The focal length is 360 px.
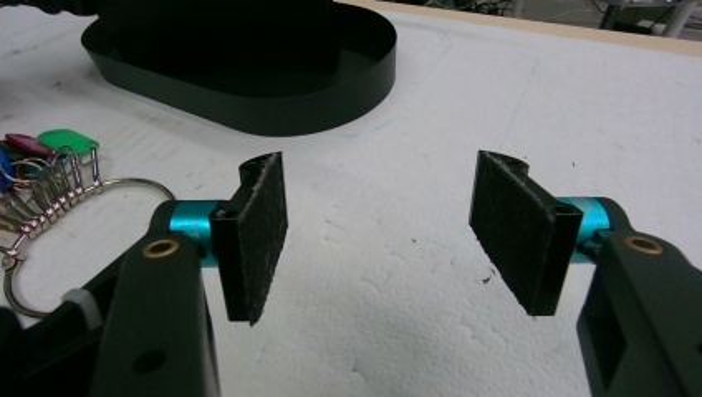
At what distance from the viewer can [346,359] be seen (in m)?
0.139

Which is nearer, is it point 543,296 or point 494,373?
point 543,296

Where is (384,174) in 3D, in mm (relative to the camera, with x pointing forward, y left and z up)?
(208, -20, 14)

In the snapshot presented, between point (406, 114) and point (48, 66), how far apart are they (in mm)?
352

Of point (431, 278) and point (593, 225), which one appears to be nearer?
point (593, 225)

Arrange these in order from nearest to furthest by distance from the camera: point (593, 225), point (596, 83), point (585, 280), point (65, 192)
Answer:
1. point (593, 225)
2. point (585, 280)
3. point (65, 192)
4. point (596, 83)

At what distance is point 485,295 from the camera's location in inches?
6.01

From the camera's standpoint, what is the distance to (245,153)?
231mm

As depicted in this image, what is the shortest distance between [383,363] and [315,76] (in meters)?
0.226

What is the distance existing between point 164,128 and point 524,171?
0.809ft

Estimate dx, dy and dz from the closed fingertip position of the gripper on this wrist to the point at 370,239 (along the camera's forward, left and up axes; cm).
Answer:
(6.5, -0.1, -1.4)

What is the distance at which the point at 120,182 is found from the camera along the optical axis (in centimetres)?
21.8

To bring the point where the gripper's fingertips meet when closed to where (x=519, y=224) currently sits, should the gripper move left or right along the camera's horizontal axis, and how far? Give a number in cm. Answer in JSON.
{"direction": "right", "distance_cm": 3.1}

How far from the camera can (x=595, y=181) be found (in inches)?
7.57

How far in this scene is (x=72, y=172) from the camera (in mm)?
226

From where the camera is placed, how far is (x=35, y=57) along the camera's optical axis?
0.365 meters

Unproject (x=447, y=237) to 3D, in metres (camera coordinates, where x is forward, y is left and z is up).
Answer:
(0.174, -0.047, -0.019)

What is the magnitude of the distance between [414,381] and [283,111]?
0.545 ft

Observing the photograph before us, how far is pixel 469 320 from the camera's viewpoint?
146 mm

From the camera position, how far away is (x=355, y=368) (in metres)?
0.137

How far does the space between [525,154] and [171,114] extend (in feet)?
0.811

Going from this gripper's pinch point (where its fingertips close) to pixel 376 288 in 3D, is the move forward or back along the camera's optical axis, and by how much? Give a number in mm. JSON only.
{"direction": "forward", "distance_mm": 47}

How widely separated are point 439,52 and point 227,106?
18.3 centimetres

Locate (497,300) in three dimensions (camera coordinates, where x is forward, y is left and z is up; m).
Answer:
(0.151, -0.062, -0.043)

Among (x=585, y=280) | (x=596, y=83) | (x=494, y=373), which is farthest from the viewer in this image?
(x=596, y=83)

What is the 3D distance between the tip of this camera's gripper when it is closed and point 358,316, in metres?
0.058

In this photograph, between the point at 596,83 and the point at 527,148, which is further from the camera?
the point at 596,83
